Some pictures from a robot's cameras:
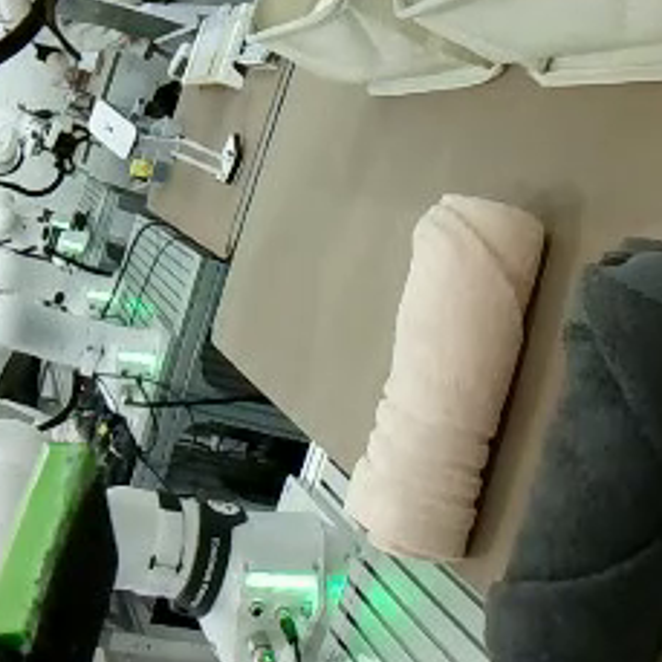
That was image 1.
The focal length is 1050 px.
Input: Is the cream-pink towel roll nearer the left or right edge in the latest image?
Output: right
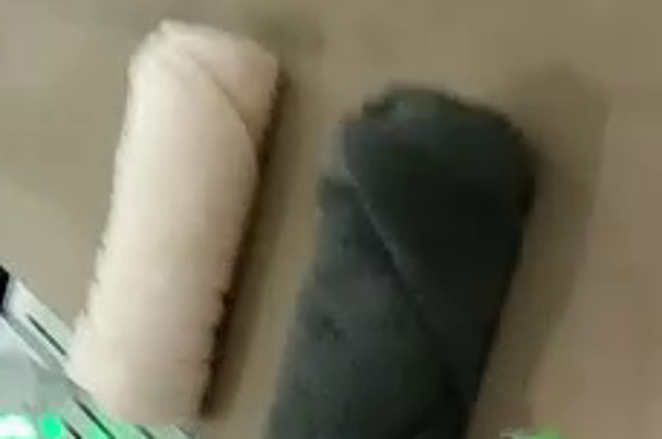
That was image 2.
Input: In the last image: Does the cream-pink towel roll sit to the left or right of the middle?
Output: left
